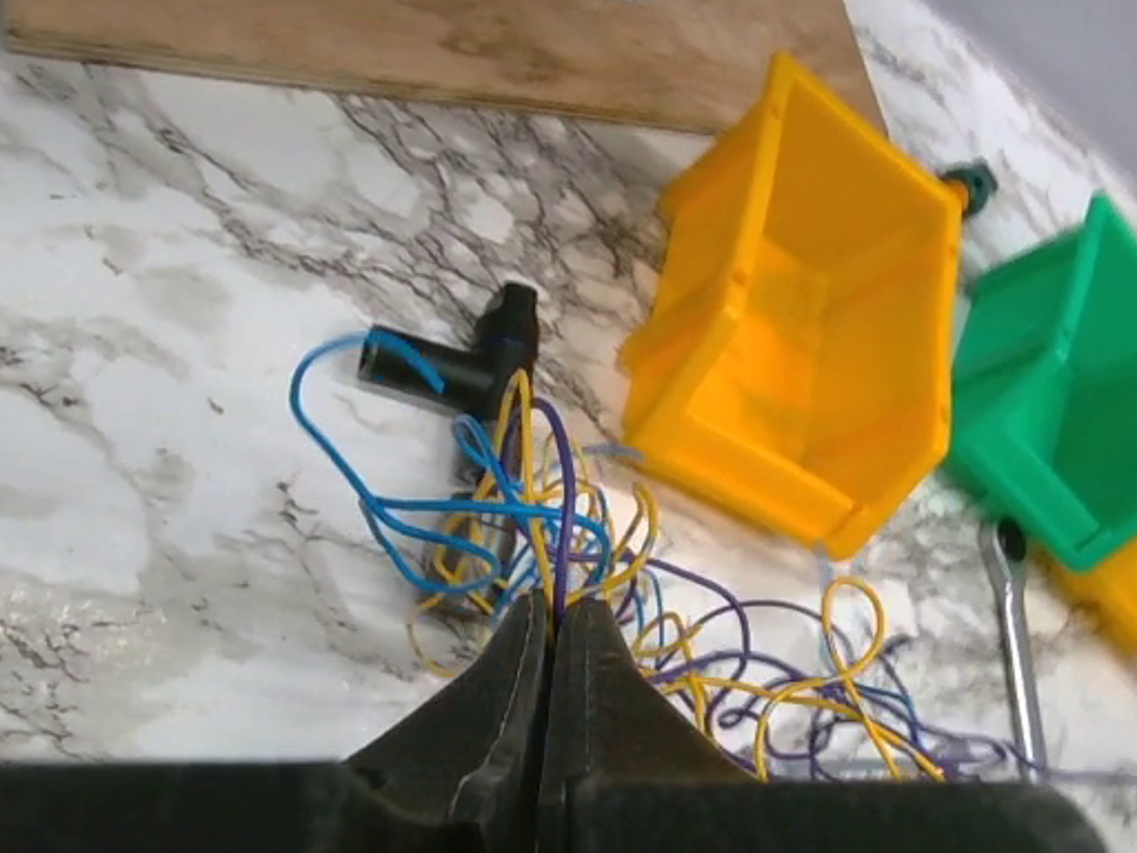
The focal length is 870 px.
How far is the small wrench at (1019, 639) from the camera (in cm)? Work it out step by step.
True size ≈ 13.7 cm
Opposite edges: (1000, 521), (1041, 771)
Apparent size = √((1041 − 1000)² + (771 − 521)²) = 253 px
Depth = focal length × true size / apparent size = 870 × 13.7 / 253 = 47.1 cm
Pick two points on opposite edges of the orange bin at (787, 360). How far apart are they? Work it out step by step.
True size ≈ 13.5 cm
Opposite edges: (668, 241), (948, 372)
Apparent size = √((948 − 668)² + (372 − 241)²) = 309 px
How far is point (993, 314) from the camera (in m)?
0.511
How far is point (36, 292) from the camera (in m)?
0.261
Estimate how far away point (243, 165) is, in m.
0.306
